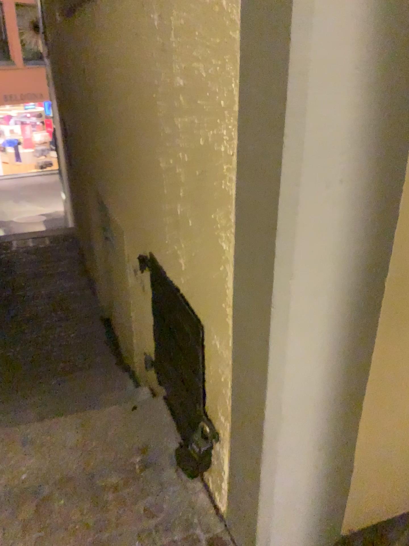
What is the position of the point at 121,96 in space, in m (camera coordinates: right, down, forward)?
(-0.36, -0.75, 1.99)

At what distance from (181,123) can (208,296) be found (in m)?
0.50

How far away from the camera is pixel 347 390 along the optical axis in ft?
3.63

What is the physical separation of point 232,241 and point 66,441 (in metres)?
1.23

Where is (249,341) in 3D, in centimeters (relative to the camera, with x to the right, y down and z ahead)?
(11, 17, 106)

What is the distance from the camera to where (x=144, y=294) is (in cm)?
221

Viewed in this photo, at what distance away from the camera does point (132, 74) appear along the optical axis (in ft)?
5.81

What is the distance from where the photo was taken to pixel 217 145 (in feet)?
3.53

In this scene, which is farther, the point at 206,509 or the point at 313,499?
the point at 206,509

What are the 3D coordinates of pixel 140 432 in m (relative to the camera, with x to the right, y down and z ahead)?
(-0.26, 0.68, 1.86)

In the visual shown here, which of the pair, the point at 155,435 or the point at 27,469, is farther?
the point at 155,435

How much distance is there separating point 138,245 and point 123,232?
49 cm

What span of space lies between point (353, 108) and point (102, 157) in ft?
7.36

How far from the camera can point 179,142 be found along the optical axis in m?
1.34

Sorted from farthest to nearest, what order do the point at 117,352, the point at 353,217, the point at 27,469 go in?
the point at 117,352 → the point at 27,469 → the point at 353,217

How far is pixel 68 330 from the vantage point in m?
4.33

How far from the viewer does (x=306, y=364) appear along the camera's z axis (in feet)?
3.31

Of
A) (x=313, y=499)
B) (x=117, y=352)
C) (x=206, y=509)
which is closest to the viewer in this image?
(x=313, y=499)

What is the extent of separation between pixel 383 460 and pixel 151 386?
57.5 inches

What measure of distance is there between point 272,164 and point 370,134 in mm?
186

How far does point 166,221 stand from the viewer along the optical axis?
165 cm

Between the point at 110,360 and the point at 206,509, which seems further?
the point at 110,360

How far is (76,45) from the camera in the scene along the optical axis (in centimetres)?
327
